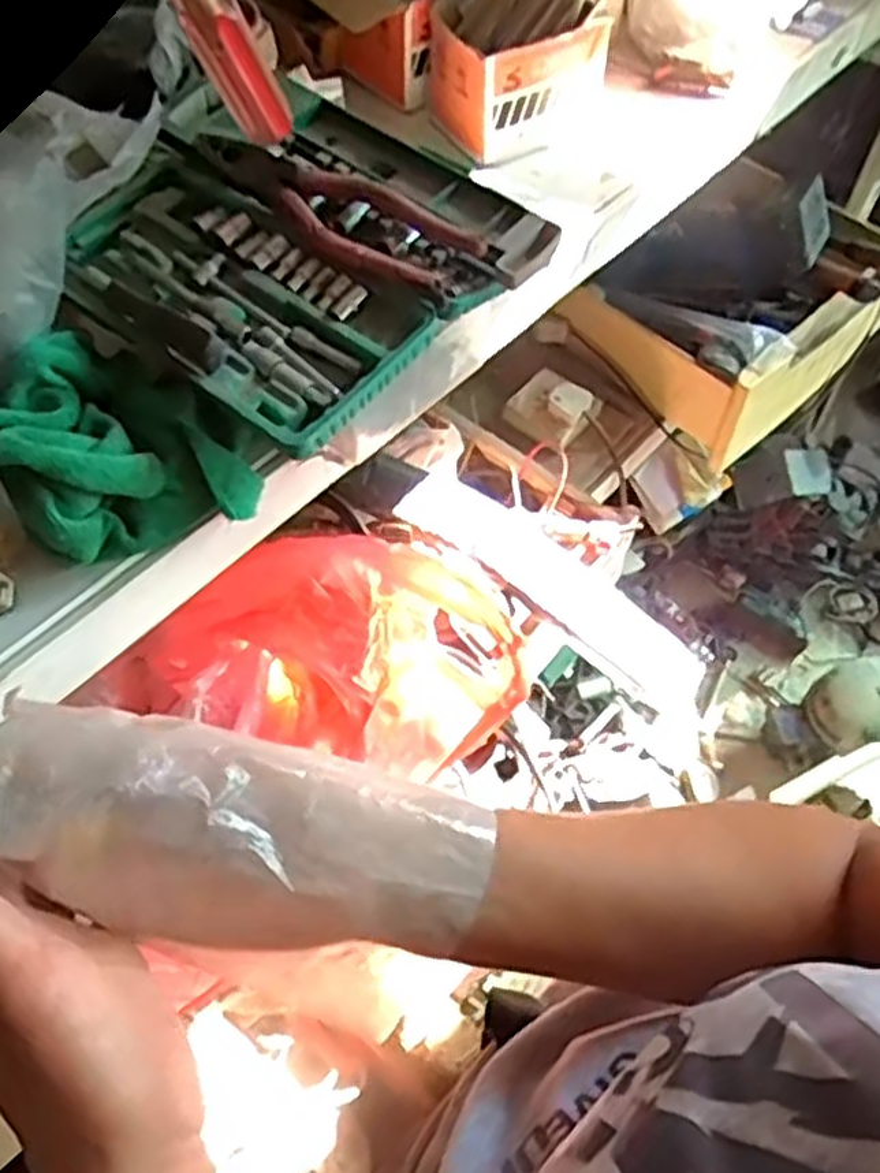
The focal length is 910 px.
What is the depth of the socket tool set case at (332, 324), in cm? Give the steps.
Edge pixels: (178, 93), (486, 304)
Physical span ~ 22.4 cm
Apparent span = sqrt((486 - 178)**2 + (304 - 93)**2) = 373 px
Depth = focal length * physical span / apparent span = 910 * 22.4 / 373 = 54.6 cm
